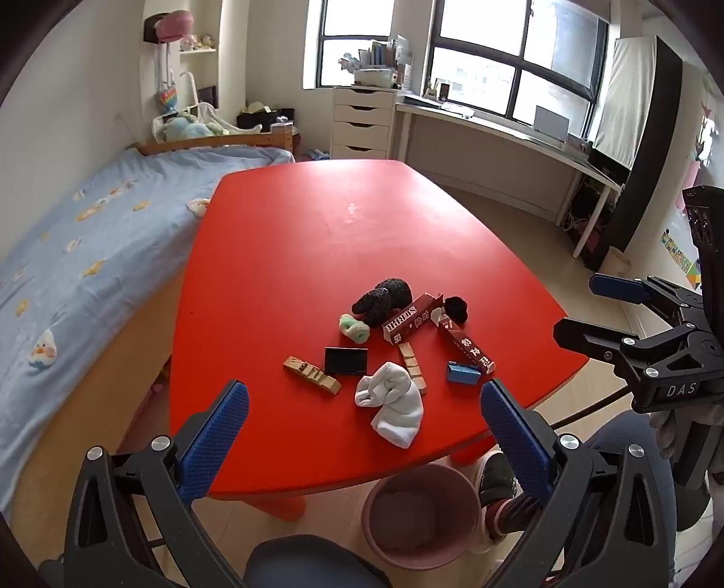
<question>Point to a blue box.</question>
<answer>(463, 373)</answer>
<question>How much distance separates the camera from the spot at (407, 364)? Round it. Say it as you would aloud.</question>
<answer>ten inches</answer>
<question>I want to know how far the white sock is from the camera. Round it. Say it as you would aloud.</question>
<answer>eight inches</answer>
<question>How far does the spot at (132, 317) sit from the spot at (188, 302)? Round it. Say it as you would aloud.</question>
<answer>twelve inches</answer>
